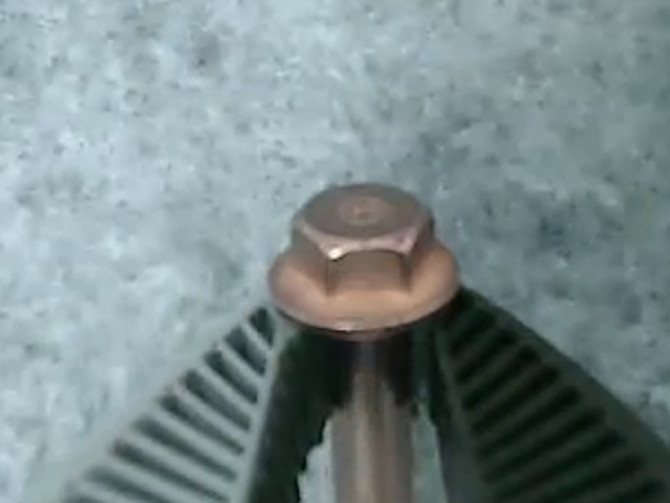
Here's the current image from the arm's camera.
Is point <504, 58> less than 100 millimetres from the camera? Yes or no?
No.
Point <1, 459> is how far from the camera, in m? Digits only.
0.157
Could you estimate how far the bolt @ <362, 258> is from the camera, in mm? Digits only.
115
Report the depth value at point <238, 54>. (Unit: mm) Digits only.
158
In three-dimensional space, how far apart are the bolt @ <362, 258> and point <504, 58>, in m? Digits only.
0.060
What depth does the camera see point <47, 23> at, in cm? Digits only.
16.0
